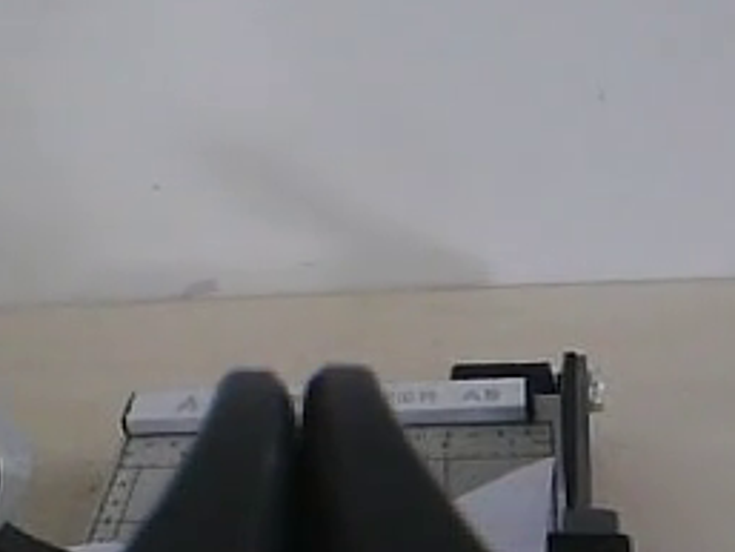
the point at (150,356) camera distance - 70.9 cm
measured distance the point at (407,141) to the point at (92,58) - 15.9 cm
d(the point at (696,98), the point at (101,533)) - 32.3 cm
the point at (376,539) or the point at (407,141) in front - the point at (376,539)
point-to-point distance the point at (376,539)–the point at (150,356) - 62.6 cm
